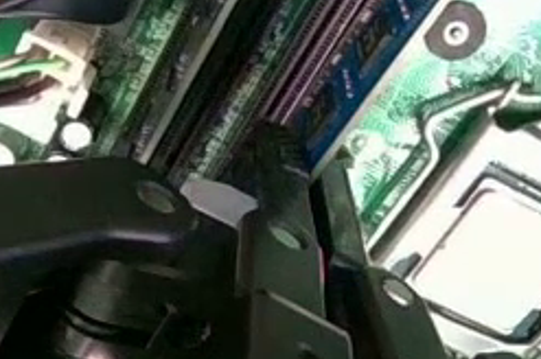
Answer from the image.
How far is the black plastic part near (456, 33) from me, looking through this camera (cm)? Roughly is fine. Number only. 17
